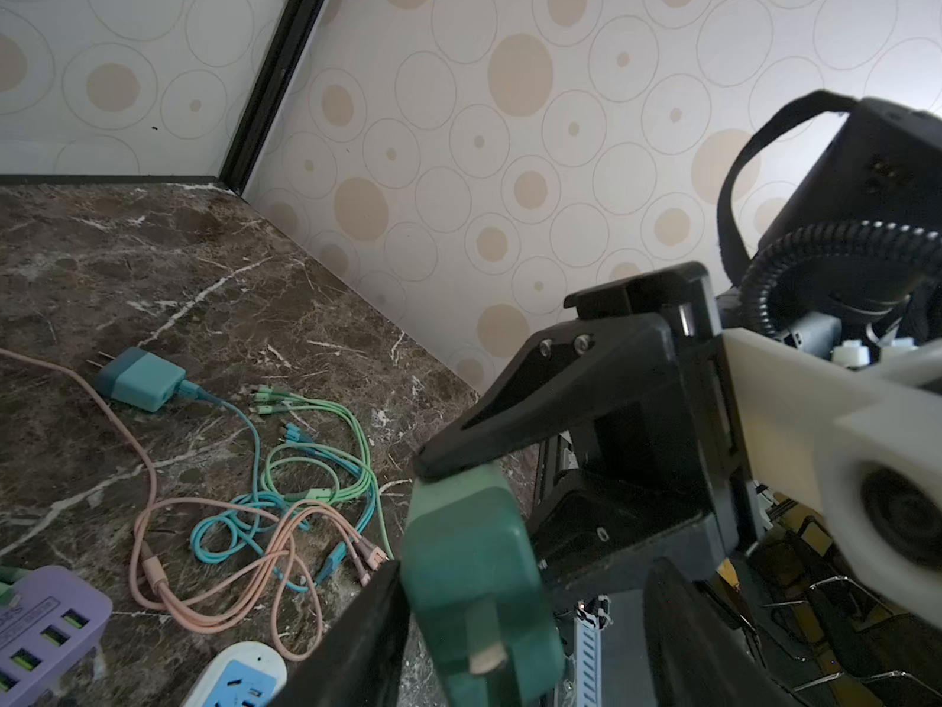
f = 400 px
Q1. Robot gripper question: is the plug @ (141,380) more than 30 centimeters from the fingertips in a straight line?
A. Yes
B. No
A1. A. Yes

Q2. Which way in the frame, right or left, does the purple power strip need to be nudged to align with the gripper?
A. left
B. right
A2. B. right

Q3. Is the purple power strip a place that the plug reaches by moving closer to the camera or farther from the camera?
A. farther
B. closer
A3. B. closer

